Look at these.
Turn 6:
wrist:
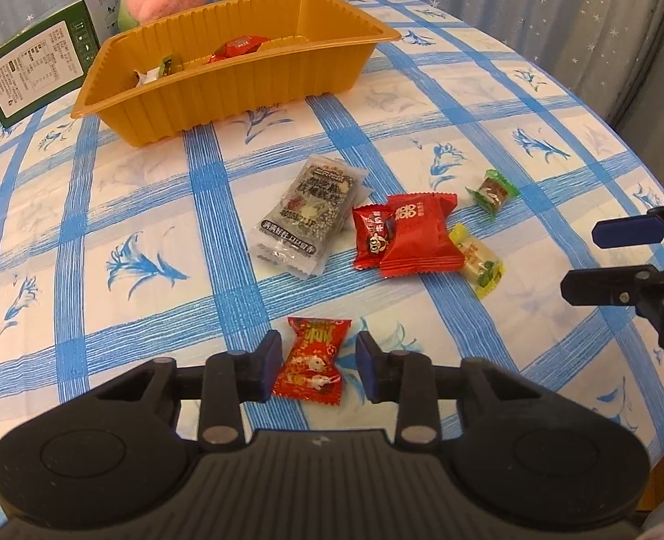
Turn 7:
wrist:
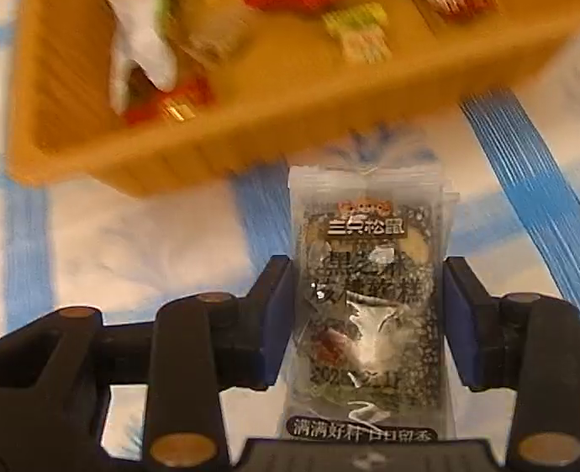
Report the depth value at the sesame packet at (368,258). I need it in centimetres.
14.9 cm
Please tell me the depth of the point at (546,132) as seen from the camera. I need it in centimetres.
27.6 cm
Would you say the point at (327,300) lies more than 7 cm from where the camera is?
Yes
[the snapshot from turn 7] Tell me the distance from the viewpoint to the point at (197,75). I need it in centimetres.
29.7 cm
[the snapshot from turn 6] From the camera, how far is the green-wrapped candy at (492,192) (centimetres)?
21.4 cm
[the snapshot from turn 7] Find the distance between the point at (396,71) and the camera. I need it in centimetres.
21.8 cm
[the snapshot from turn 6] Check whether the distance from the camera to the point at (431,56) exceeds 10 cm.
Yes
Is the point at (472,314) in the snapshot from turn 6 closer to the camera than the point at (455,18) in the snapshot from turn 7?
Yes
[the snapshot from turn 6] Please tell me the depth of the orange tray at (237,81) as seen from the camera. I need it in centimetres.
22.6 cm
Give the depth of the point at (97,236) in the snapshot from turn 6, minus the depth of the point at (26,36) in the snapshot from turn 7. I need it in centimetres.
-5.2 cm
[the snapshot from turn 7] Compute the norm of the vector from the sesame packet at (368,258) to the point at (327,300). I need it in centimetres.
1.4 cm
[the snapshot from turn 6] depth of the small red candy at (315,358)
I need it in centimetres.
15.4 cm
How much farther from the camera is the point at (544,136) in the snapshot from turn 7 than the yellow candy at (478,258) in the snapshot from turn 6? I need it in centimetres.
8.5 cm
